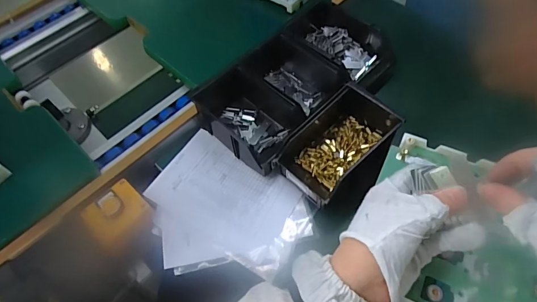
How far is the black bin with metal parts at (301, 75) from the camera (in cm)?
61.3
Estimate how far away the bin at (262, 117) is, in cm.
58.0
